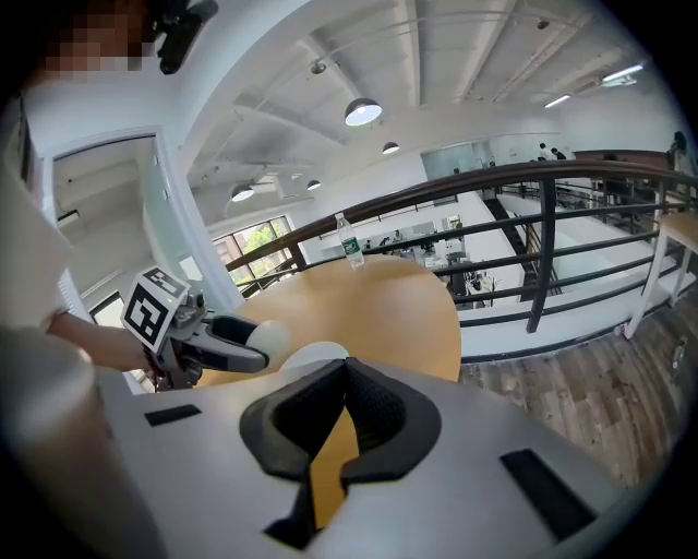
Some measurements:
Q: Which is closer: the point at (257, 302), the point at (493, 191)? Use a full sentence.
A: Depth-wise, of the point at (257, 302) and the point at (493, 191), the nearer is the point at (257, 302).
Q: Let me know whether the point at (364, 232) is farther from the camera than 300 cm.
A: yep
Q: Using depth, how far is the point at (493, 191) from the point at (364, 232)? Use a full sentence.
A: The point at (493, 191) and the point at (364, 232) sit about 530 cm from each other.
